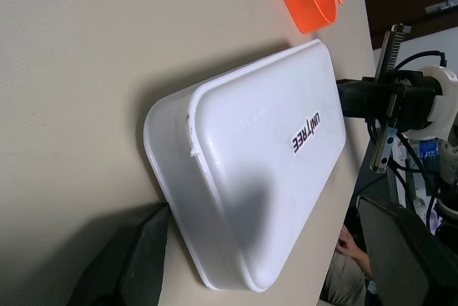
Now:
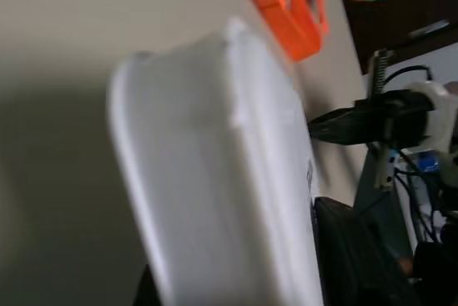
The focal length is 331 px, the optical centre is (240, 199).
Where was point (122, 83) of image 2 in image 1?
moved
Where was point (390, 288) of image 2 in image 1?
on the gripper
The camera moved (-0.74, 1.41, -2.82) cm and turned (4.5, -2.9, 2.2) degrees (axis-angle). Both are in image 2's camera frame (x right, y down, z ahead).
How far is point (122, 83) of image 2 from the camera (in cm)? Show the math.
Same point in image 1: it moved, so can't triangulate
Estimated depth: about 7.2 cm
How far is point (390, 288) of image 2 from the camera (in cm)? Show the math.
Same point in image 1: it moves with the camera, so can't triangulate
Estimated depth: about 7.5 cm
